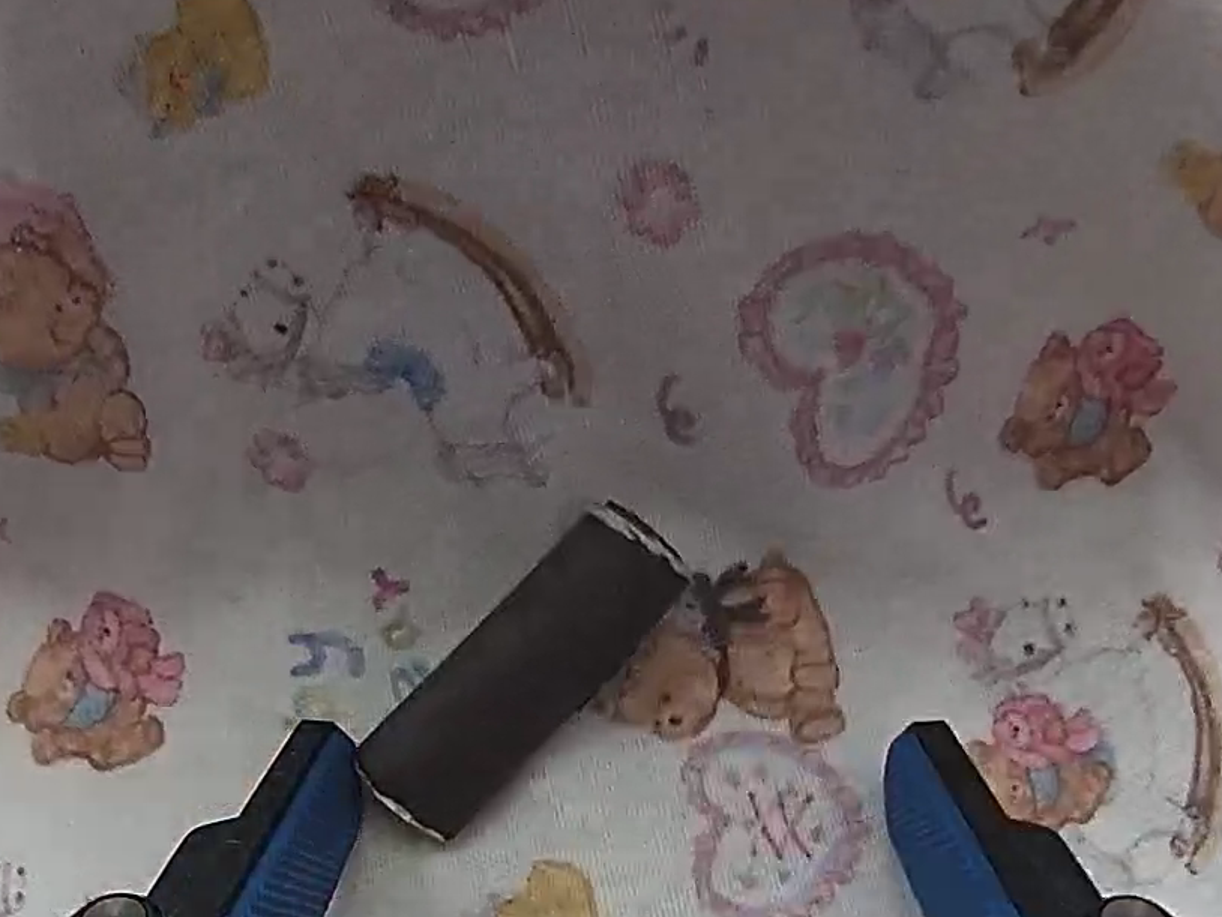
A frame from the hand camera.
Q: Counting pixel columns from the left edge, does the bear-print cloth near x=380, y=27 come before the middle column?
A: yes
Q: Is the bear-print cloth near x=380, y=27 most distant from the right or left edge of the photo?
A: right
